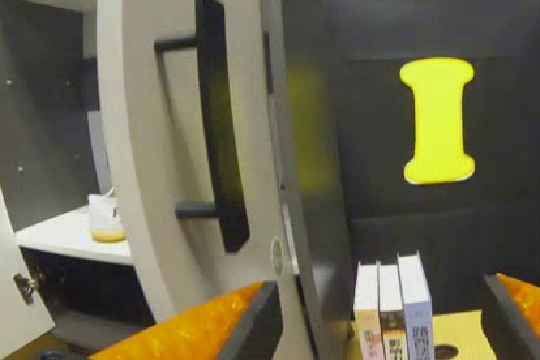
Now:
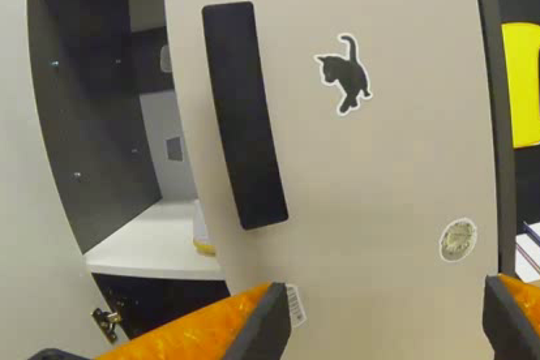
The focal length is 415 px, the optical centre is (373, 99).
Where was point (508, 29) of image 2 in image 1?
[421, 64]
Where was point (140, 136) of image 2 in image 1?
[85, 145]
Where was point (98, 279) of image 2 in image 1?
[23, 251]
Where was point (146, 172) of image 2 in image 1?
[89, 176]
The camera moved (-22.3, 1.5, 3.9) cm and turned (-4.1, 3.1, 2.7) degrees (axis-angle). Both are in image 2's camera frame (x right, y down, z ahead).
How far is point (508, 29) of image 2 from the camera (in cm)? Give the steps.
In image 1: (421, 64)
Lens distortion: too large to triangulate
Depth ≈ 83.4 cm
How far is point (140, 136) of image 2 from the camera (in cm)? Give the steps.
In image 1: (85, 145)
Lens distortion: too large to triangulate
Depth ≈ 61.9 cm
